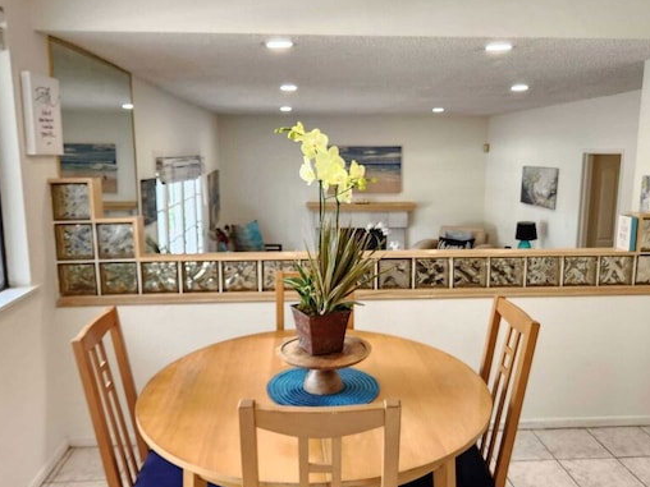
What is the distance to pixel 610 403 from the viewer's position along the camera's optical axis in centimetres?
296

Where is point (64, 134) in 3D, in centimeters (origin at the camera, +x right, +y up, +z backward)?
(-132, 55, -284)

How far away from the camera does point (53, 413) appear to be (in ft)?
8.61

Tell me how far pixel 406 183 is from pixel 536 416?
5.42 meters

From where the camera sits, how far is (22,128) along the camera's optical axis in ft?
7.54

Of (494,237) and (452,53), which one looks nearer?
(452,53)

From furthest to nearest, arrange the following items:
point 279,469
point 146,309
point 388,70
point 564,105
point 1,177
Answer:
point 564,105 → point 388,70 → point 146,309 → point 1,177 → point 279,469

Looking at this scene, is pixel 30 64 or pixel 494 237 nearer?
pixel 30 64

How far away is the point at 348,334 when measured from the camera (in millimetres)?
2226

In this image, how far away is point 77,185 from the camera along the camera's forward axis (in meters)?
2.58

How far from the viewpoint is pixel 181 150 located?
17.1 feet

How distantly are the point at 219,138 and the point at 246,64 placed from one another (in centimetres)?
472

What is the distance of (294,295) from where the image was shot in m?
2.71

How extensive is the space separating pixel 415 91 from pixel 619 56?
1.91 metres

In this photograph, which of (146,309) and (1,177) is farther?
(146,309)

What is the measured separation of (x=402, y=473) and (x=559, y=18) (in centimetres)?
214

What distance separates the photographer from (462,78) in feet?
12.7

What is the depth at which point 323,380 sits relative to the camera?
172 centimetres

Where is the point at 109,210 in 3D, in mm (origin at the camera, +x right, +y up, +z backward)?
(-1313, 202, -3389)

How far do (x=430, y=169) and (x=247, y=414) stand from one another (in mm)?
7304

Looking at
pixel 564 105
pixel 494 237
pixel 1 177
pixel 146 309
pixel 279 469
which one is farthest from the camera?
pixel 494 237

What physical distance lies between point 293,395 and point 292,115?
6.36m

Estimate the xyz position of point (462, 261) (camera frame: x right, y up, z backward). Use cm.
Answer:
(70, -9, -279)
